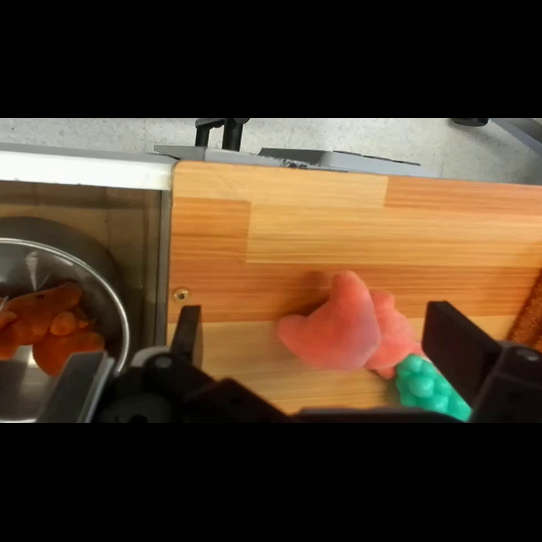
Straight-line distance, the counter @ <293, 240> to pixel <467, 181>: 4 inches.
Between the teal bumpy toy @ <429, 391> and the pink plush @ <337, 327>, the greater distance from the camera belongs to the teal bumpy toy.
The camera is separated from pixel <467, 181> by 9 inches.
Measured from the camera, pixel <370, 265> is 9 inches away.
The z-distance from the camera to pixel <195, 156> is 8 inches.
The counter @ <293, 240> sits 8 inches from the camera.
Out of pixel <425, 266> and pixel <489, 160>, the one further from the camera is pixel <489, 160>.
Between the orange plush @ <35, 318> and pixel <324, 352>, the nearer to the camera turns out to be pixel <324, 352>.
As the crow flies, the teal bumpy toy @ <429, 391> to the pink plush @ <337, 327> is 3 inches.
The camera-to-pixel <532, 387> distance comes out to 4 inches.
